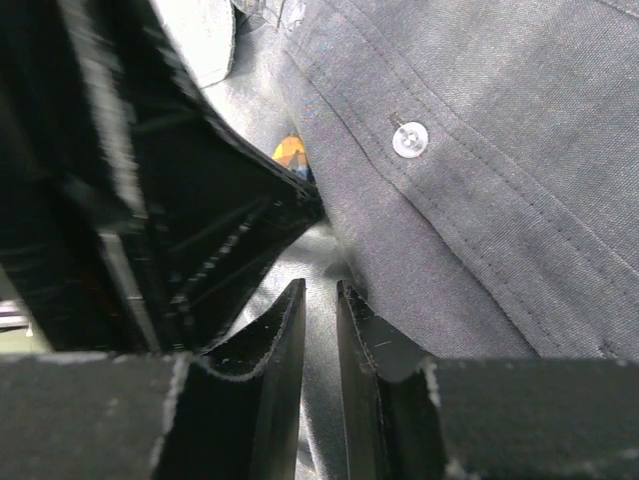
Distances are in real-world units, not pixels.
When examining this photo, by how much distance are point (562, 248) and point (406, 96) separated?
0.219 feet

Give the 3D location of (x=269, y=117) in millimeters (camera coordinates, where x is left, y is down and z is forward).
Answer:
(26, -60, 188)

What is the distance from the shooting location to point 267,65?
0.622ft

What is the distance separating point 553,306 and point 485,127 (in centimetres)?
5.0

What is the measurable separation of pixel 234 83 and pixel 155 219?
155 mm

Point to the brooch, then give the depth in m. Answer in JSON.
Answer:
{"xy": [291, 152], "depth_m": 0.166}

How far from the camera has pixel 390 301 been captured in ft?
0.396

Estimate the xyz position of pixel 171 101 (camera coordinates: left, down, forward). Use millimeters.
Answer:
(31, -29, 78)

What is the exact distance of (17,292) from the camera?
0.220 feet

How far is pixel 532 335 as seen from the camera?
94 mm

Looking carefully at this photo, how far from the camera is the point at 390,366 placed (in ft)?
0.232

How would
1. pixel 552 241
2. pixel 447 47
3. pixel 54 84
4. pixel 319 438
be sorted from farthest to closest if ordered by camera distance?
pixel 319 438, pixel 447 47, pixel 552 241, pixel 54 84

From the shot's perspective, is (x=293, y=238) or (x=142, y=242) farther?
(x=293, y=238)

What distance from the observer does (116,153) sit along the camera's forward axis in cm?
7.1

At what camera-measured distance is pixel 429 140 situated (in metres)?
0.119

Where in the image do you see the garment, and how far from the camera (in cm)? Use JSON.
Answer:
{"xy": [479, 150], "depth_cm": 10.8}

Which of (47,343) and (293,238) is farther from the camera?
(293,238)

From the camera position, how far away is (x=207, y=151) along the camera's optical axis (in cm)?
9.4

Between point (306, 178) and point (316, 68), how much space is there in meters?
0.040
